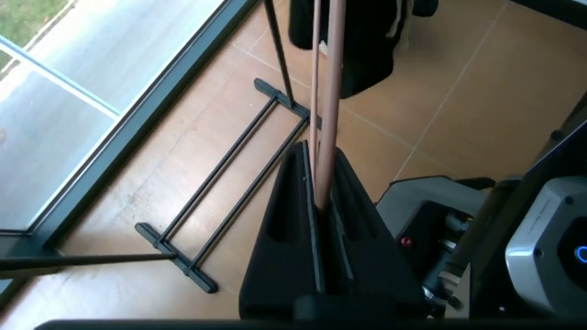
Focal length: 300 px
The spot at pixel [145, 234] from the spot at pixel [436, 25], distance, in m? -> 1.49 meters
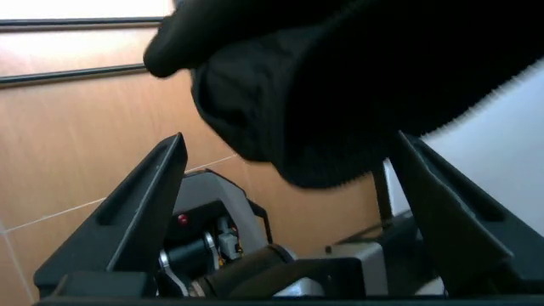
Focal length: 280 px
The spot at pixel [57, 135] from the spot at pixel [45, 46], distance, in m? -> 0.29 meters
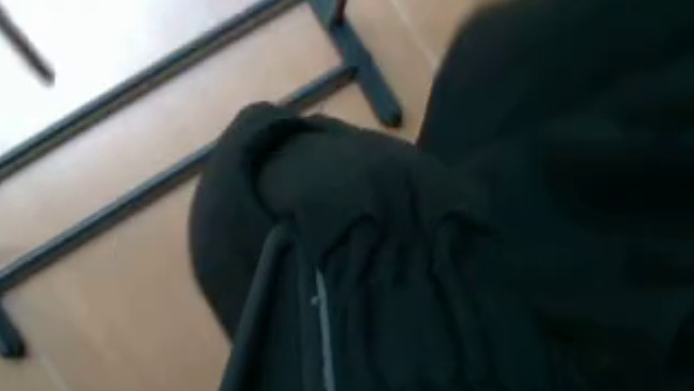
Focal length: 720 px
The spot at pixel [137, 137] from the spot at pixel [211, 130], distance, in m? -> 0.13 meters
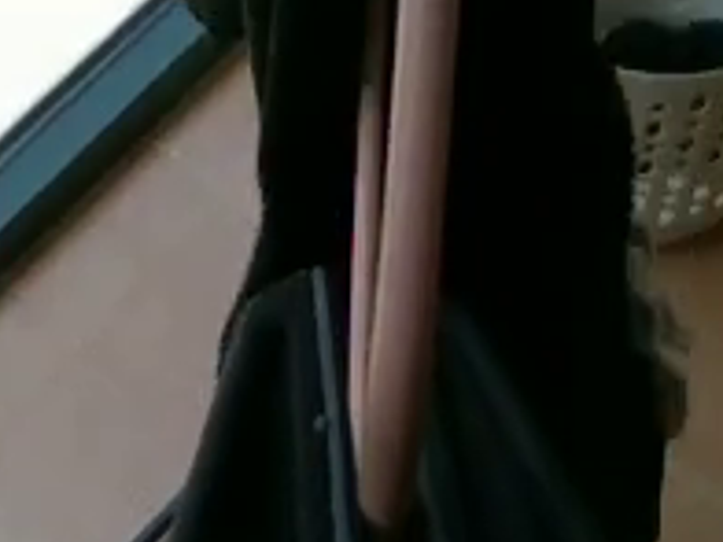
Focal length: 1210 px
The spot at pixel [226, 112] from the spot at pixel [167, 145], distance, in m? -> 0.09 meters
